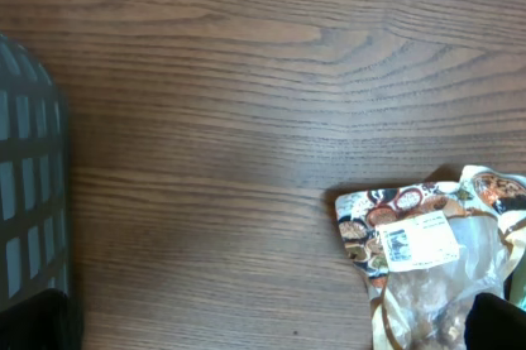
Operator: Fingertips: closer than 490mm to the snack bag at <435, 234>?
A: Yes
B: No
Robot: A
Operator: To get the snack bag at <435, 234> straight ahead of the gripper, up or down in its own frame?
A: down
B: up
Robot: A
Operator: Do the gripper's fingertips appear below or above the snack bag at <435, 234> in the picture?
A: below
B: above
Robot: A
